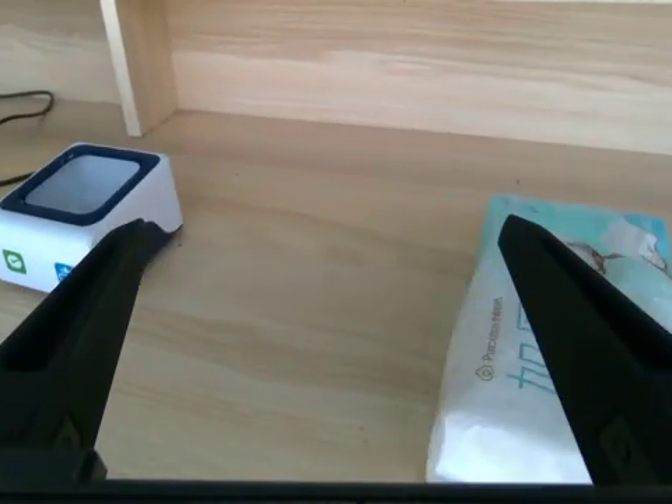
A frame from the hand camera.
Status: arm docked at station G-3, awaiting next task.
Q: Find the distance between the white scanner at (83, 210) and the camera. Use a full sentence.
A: The white scanner at (83, 210) is at a depth of 0.278 m.
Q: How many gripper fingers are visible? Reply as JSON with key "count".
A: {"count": 2}
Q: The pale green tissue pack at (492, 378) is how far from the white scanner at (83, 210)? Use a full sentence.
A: The real-world distance between the white scanner at (83, 210) and the pale green tissue pack at (492, 378) is approximately 0.253 m.
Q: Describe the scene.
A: A black two-fingered gripper is open above a pale surface. A white box-like device with a dark blue rim sits on the left, with a black cable behind it. On the right is a white and pale green pack, partly hidden by a gripper finger.
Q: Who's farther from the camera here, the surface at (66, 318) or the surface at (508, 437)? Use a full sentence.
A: Of the surface at (66, 318) and the surface at (508, 437), the one sitting further away is the surface at (508, 437).
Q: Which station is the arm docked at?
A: Station G-3
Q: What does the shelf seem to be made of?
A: Light-coloured wood
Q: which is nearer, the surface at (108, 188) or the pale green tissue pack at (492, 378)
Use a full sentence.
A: When the surface at (108, 188) and the pale green tissue pack at (492, 378) are compared by distance to the camera, the closer is the pale green tissue pack at (492, 378).
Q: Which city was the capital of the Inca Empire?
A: Cusco
